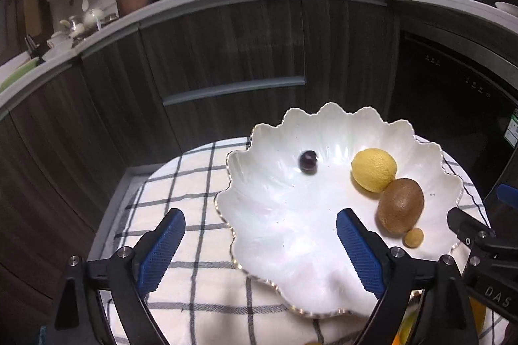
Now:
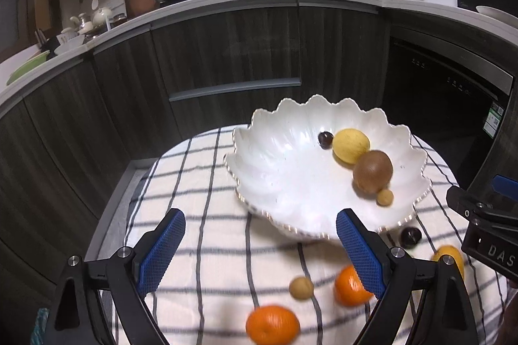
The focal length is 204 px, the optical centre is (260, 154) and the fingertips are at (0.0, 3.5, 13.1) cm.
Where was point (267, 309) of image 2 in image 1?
out of view
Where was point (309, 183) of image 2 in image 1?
[323, 219]
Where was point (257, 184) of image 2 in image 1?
[258, 224]
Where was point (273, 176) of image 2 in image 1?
[279, 211]
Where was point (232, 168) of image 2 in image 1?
[223, 208]
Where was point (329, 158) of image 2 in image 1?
[347, 184]
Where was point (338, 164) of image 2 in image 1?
[359, 193]
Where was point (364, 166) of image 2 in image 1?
[393, 201]
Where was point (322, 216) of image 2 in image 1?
[341, 273]
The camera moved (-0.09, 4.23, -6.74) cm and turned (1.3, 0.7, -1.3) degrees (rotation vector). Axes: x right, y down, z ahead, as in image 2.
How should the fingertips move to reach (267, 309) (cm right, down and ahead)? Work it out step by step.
Match in image 1: out of view, so can't triangulate
Depth ≈ 14.0 cm
Right of the camera ≈ 0.6 cm
Down from the camera ≈ 13.4 cm
Offset = (right, down, depth) - fingertips = (0.6, 13.4, 14.0) - (0.0, 3.5, 13.1) = (0.6, 9.9, 0.9) cm
If I closed now, would that point be between the fingertips? no
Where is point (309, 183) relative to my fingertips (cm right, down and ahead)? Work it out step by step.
Match in image 1: (323, 219)
Lens distortion: too large to triangulate
Depth ≈ 29.2 cm
Right of the camera = (x - centre x) * depth / focal length = (309 - 260) * 29.2 / 204 = 7.0 cm
Down from the camera = (y - centre y) * depth / focal length = (183 - 154) * 29.2 / 204 = 4.2 cm
Offset = (right, down, depth) - fingertips = (7.0, 4.2, 29.2) - (0.0, 3.5, 13.1) = (7.0, 0.7, 16.1) cm
If I closed now, would that point be between the fingertips? no
